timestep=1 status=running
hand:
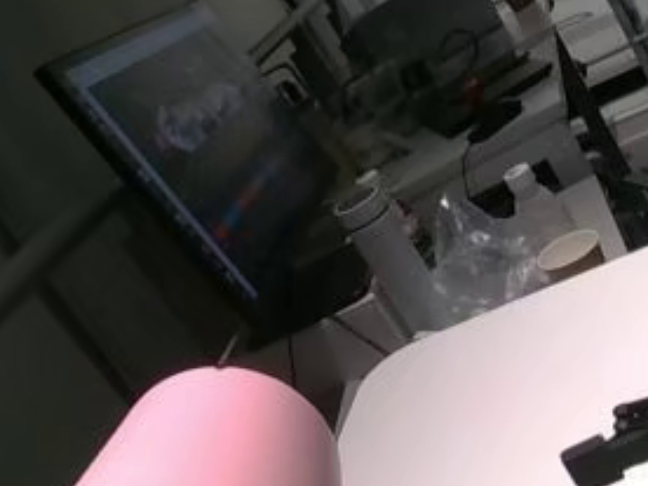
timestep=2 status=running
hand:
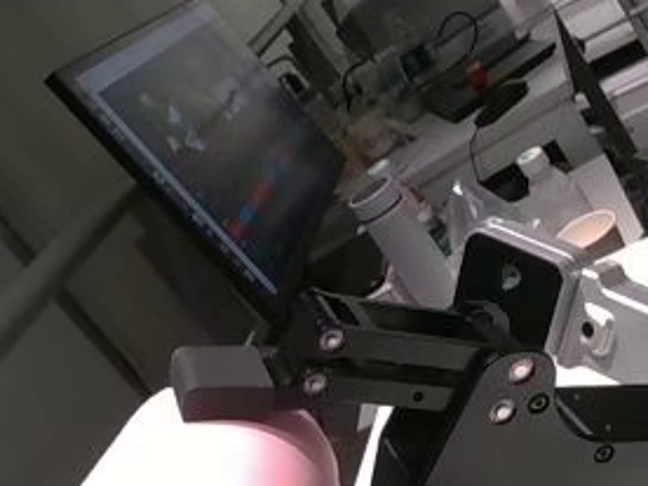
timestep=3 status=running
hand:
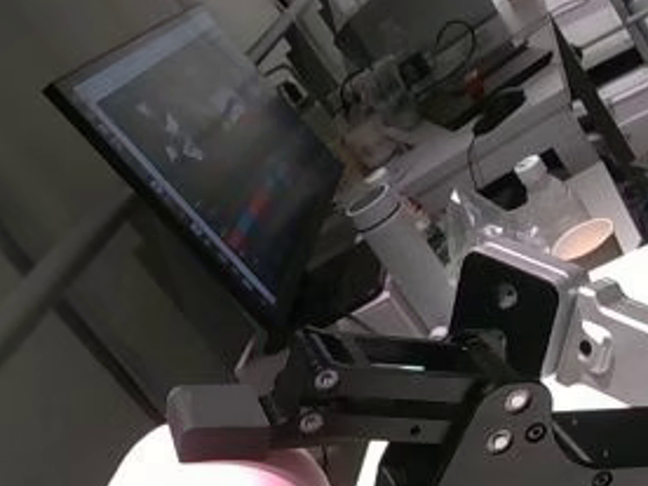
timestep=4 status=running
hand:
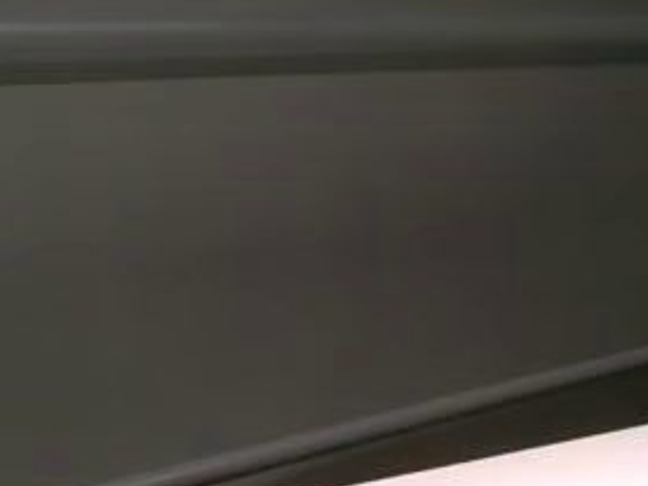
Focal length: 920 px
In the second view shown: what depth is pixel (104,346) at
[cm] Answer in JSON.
{"estimate_cm": 145.7}
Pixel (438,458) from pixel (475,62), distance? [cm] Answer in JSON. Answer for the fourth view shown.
{"estimate_cm": 55.9}
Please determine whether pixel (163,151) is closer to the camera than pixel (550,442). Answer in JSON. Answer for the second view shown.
{"estimate": false}
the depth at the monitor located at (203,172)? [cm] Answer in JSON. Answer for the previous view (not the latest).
{"estimate_cm": 115.9}
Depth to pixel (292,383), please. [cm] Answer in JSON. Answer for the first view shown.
{"estimate_cm": 128.2}
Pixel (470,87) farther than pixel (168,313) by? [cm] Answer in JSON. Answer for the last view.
{"estimate_cm": 16.2}
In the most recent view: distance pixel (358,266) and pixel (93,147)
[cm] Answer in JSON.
{"estimate_cm": 34.1}
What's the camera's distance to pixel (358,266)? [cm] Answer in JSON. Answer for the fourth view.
{"estimate_cm": 105.3}
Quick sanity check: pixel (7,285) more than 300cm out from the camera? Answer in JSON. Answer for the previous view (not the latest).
{"estimate": false}
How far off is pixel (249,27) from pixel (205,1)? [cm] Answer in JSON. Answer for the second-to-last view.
{"estimate_cm": 25.3}
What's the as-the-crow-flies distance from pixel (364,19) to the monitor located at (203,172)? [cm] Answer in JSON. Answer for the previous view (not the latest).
{"estimate_cm": 121.9}
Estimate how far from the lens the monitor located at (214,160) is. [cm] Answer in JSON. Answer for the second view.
{"estimate_cm": 119.6}
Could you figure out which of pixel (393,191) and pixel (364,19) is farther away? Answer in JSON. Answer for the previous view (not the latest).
{"estimate": "pixel (364,19)"}
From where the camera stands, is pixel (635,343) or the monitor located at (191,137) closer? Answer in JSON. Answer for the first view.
{"estimate": "pixel (635,343)"}
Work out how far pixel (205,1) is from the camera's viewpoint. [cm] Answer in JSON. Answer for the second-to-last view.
{"estimate_cm": 255.9}
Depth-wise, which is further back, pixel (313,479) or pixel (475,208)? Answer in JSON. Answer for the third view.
{"estimate": "pixel (475,208)"}
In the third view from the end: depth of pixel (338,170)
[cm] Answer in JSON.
{"estimate_cm": 165.1}
